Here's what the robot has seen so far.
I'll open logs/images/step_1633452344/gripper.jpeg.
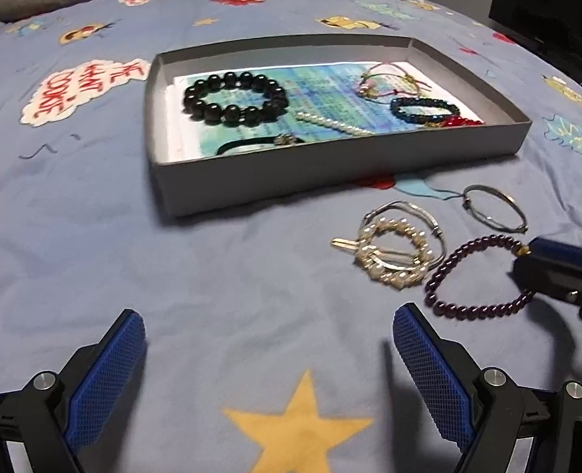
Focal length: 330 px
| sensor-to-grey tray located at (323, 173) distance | 17.7 cm |
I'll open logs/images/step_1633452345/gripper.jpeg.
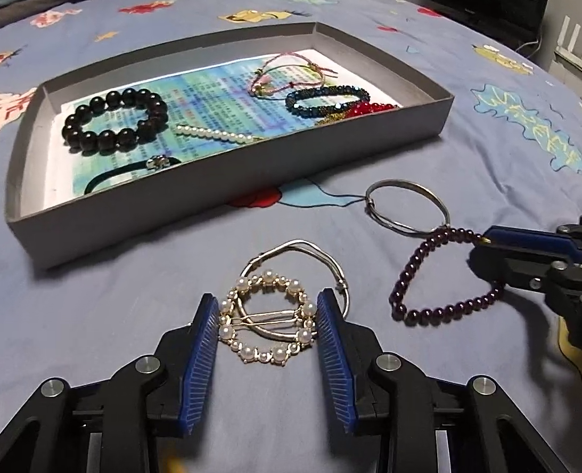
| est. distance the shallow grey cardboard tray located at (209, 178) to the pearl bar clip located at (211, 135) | 7.1 cm |
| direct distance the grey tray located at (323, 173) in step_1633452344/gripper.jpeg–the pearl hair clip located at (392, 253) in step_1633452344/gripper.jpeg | 5.7 cm |
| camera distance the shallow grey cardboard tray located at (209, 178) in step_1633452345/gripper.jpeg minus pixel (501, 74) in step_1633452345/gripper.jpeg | -24.0 cm |
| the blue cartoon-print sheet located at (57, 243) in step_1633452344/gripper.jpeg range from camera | 14.8 cm |
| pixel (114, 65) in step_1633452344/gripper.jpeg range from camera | 30.9 cm |
